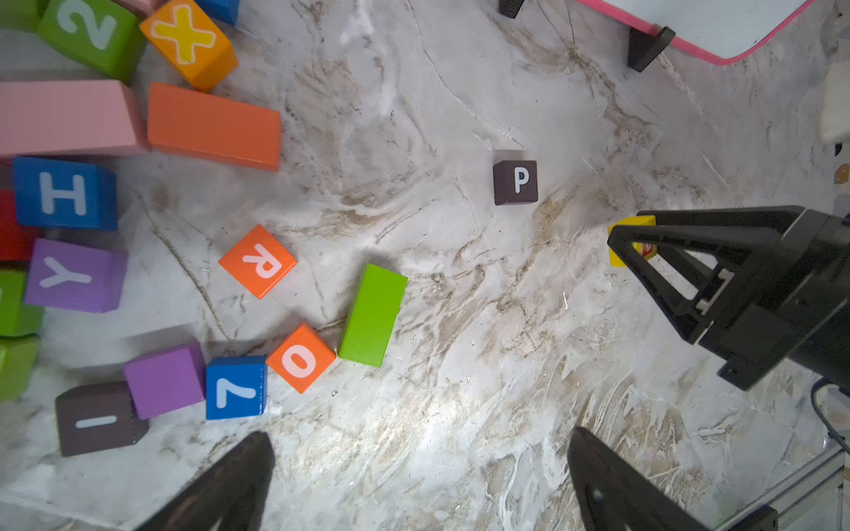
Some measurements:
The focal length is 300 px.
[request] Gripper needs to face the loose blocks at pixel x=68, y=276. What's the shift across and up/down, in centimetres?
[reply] 16.9 centimetres left and 2.3 centimetres up to line up with the loose blocks at pixel x=68, y=276.
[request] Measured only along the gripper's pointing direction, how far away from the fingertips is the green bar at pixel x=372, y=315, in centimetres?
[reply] Roughly 9.9 centimetres ahead of the tips.
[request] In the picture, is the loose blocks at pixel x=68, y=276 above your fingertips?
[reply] Yes.
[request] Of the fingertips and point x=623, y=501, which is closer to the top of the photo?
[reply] The fingertips are closer to the top edge than point x=623, y=501.
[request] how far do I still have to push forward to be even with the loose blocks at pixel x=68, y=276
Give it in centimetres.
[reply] Roughly 6.5 centimetres ahead of the tips.
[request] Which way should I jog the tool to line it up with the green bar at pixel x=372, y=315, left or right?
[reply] Left.
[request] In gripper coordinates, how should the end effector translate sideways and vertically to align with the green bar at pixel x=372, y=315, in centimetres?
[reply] The alignment correction needed for the green bar at pixel x=372, y=315 in the gripper's own frame is 3.1 centimetres left and 2.2 centimetres down.
